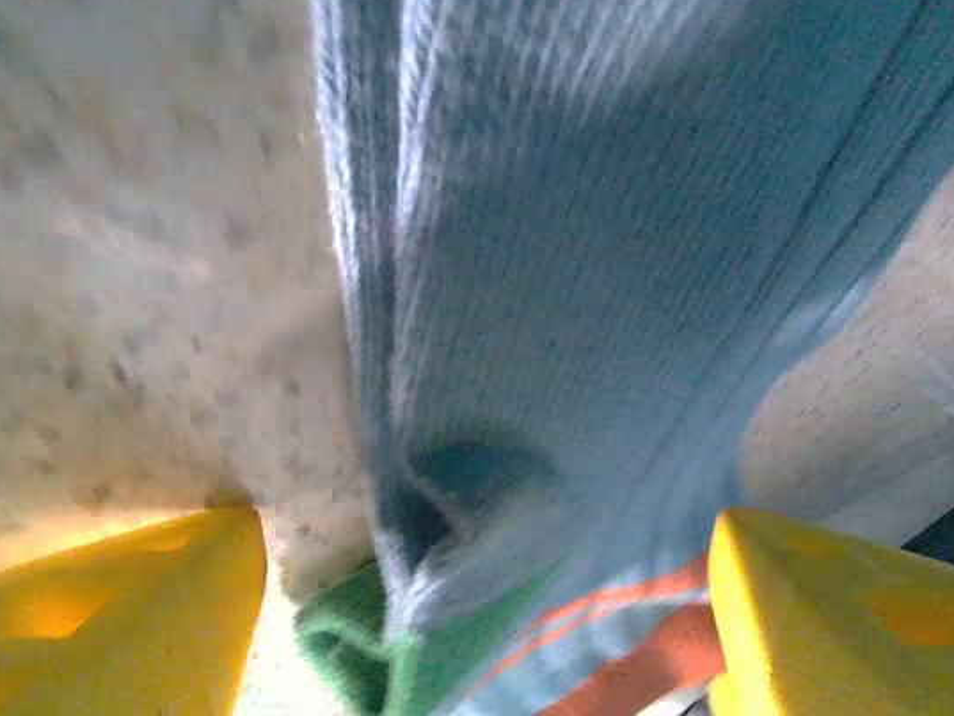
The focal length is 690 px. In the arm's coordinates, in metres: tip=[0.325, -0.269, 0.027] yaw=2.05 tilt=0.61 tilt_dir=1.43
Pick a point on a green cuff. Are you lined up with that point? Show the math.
Green cuff: pixel (372, 660)
Going straight down, the gripper lands at: (472, 523)
Gap right in the image ≈ -0.019 m
Gap up in the image ≈ -0.039 m
Image right, in the arm's axes = (cos(yaw), sin(yaw)) = (cos(2.05), sin(2.05)) = (-0.461, 0.887)
Image up, in the arm's axes = (-sin(yaw), cos(yaw)) = (-0.887, -0.461)
Move = gap right × image right + gap up × image up = -0.019 × (-0.461, 0.887) + (-0.039) × (-0.887, -0.461) = (0.043, 0.001) m
New position = tip + move = (0.325, -0.269) + (0.043, 0.001) = (0.368, -0.268) m
Length of the move = √(0.043² + 0.001²) = 0.043 m
Lined up (within 0.02 m)? 0.043 ≥ 0.02, so no
